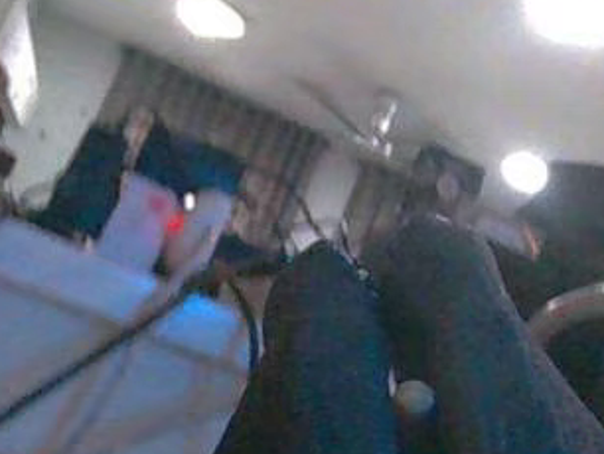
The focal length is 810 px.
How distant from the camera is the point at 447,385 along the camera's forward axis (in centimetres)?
7.2

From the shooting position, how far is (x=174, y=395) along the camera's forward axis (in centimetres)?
53.0

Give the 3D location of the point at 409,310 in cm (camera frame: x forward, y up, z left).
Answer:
(8.7, -0.9, -1.2)

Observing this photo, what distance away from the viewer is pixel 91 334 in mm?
511

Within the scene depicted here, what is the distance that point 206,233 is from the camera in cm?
54.8

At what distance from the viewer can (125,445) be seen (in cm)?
52.1

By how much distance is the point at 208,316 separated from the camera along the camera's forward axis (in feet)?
1.72

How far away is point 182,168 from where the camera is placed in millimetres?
589

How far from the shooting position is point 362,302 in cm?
8.3

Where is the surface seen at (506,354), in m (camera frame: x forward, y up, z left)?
(0.073, -0.012, -0.019)

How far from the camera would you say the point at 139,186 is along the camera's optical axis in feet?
1.93

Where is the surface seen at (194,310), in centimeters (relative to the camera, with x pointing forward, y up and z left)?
(52.4, -5.6, 7.0)
